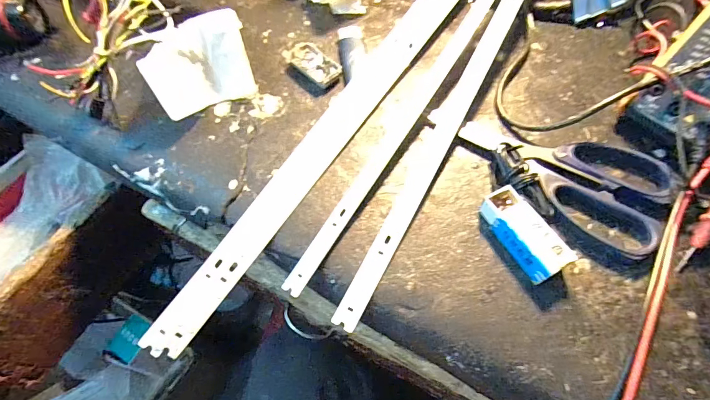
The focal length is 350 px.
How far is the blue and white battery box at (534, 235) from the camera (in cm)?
22.9
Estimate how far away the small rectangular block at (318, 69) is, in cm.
31.5
